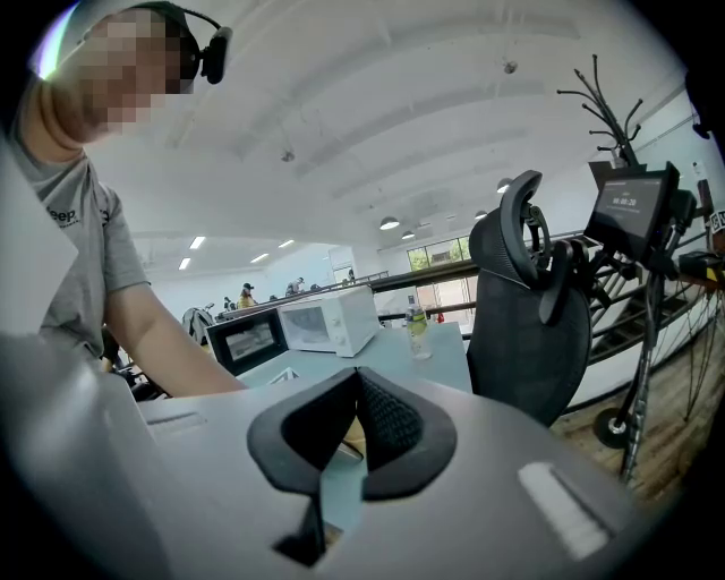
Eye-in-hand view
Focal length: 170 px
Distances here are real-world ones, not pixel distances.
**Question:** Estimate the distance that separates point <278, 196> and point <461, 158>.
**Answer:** 4.72m

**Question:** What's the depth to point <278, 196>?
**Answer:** 3.24m

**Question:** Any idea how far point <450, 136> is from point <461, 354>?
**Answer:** 4.64m

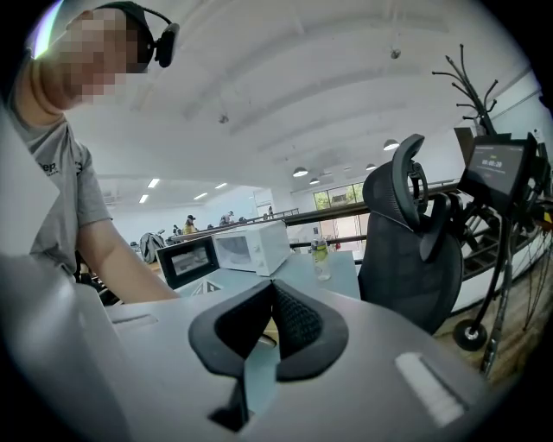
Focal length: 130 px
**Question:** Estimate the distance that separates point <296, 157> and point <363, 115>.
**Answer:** 3.28m

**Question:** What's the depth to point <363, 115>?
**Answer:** 3.11m

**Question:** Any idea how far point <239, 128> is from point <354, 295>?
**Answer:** 4.42m

